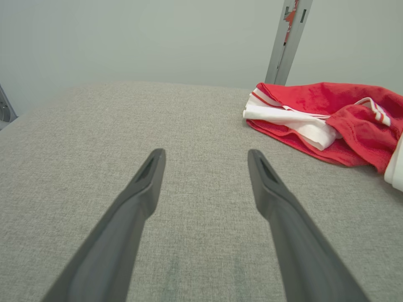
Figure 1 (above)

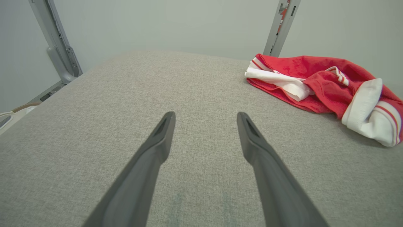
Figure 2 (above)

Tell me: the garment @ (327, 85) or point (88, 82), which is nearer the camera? The garment @ (327, 85) is nearer the lens.
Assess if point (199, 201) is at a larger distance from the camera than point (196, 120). nope
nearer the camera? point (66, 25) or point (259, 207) That's point (259, 207).
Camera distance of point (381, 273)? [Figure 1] The depth is 16.1 cm.
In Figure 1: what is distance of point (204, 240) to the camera Roughly 17.2 cm.
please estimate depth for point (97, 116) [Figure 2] That's 22.2 cm.
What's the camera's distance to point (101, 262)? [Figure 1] 5.7 cm from the camera.
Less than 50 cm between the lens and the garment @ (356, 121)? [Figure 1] yep
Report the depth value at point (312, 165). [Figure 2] Its depth is about 18.8 cm.
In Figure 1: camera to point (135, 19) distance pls Estimated at 57.7 cm.
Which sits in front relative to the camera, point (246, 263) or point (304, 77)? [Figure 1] The closer one is point (246, 263).
